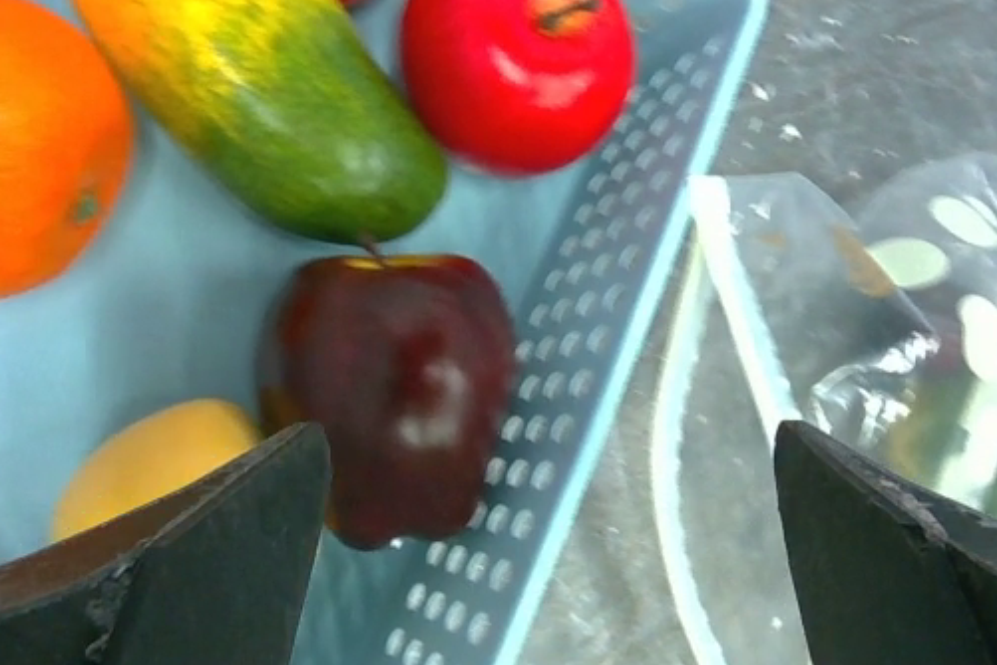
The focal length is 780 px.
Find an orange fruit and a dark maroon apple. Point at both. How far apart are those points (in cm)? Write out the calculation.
Orange fruit: at (22, 130), depth: about 17.2 cm
Dark maroon apple: at (391, 349), depth: about 19.4 cm
Gap across the image: about 9.3 cm
Depth gap = 19.4 - 17.2 = 2.2 cm
Distance = sqrt(gap across the image^2 + depth gap^2) = sqrt(9.3^2 + 2.2^2) = 9.6 cm
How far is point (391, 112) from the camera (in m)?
0.229
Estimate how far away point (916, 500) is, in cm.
10.2
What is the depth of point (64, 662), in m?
0.069
